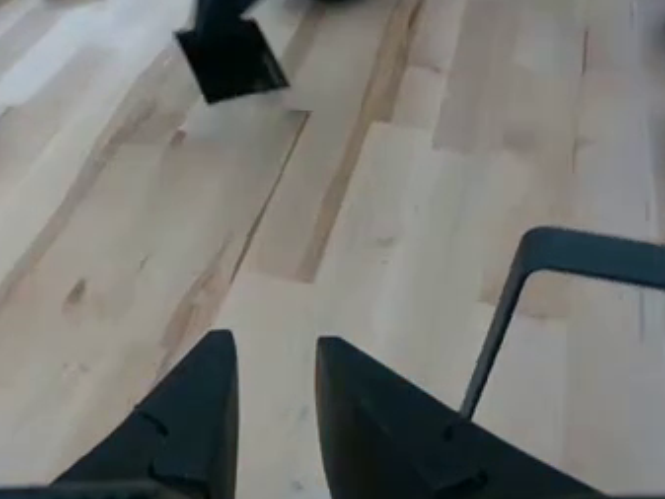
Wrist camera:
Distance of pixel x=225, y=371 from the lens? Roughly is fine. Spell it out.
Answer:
nine centimetres
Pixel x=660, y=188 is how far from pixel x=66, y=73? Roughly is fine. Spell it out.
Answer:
forty-three centimetres
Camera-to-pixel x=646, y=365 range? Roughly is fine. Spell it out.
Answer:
thirty-three centimetres
